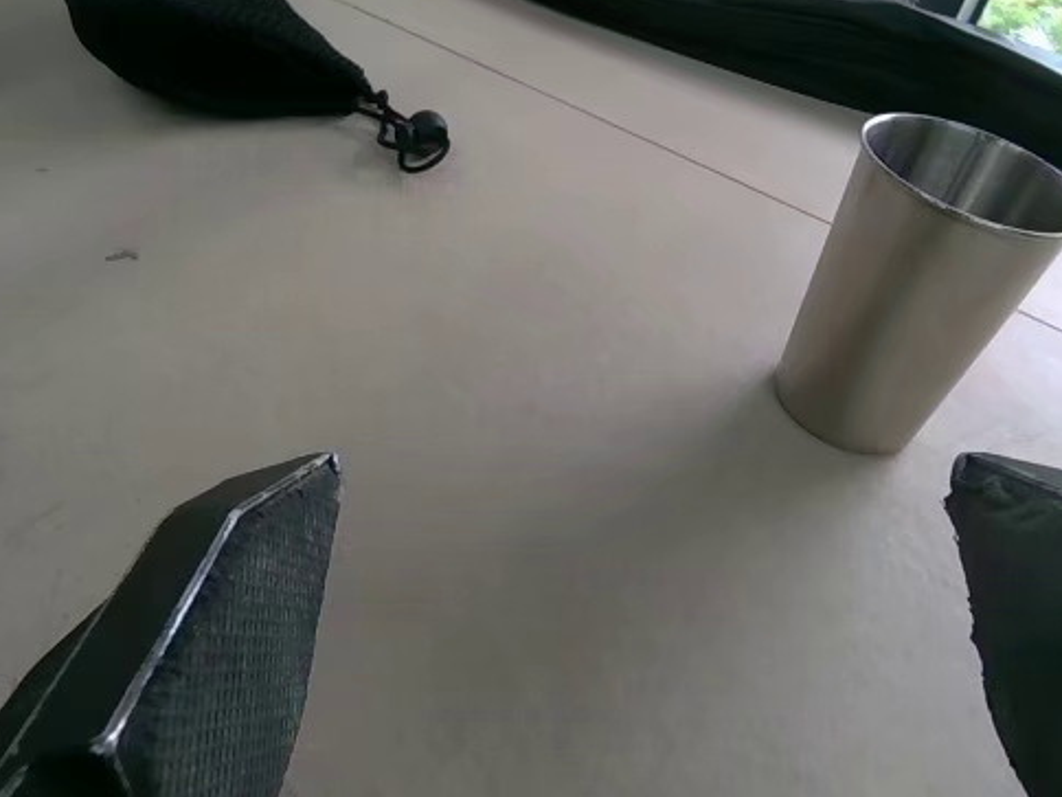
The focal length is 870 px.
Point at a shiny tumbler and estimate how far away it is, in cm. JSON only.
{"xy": [929, 277], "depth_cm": 20.2}
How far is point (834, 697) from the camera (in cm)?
17.1
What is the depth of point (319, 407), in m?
0.207
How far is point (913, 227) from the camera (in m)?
0.198
